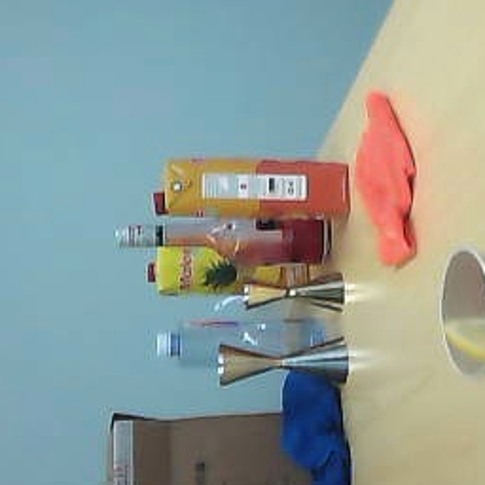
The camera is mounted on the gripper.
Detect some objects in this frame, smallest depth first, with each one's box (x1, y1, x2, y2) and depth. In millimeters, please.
red cloth: [354, 91, 417, 265]; 889 mm
metal jigger: [218, 337, 349, 386]; 1111 mm
metal jigger: [244, 273, 345, 313]; 1140 mm
clear plastic bottle: [157, 318, 326, 368]; 1162 mm
clear plastic bottle: [116, 218, 332, 267]; 1186 mm
yellow pineapple juice carton: [148, 246, 309, 296]; 1297 mm

